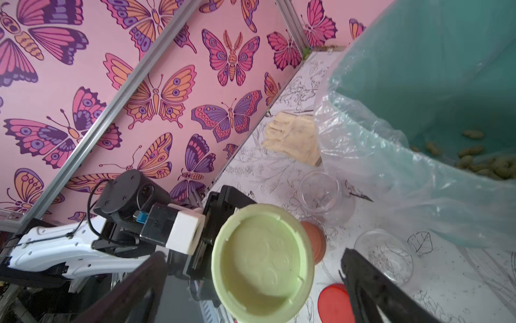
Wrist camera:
Which of the red lid at x=334, y=305 or the green lid at x=262, y=256 could the wrist camera touch with a shorter straight move?
Answer: the green lid
If you slide a sheet of paper down over the printed photo from its top edge, which of the green lid at x=262, y=256 or the red lid at x=334, y=305 gets hidden first?
Answer: the green lid
